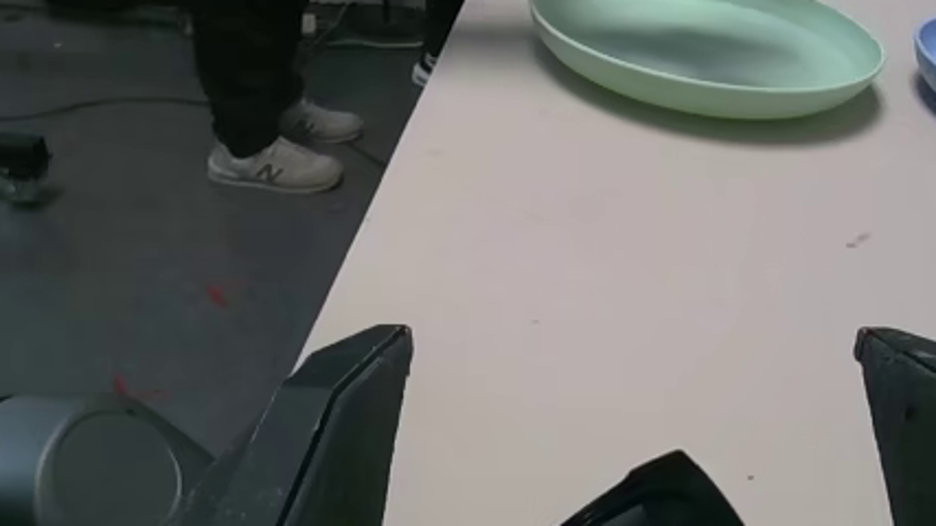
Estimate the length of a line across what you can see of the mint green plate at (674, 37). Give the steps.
Actual size: about 18.4 cm
Edge pixels: (534, 14), (877, 71)
Size in the image = sqrt((877 - 534)^2 + (71 - 14)^2) = 348 px
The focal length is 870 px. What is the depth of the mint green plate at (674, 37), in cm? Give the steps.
Depth = focal length * actual size / size in the image = 870 * 18.4 / 348 = 46.0 cm
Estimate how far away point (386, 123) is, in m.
1.904
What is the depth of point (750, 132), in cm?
39.6
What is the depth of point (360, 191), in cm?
165.6
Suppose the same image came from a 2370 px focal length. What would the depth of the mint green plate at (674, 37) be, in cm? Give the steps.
Depth = focal length * actual size / size in the image = 2370 * 18.4 / 348 = 125.3 cm
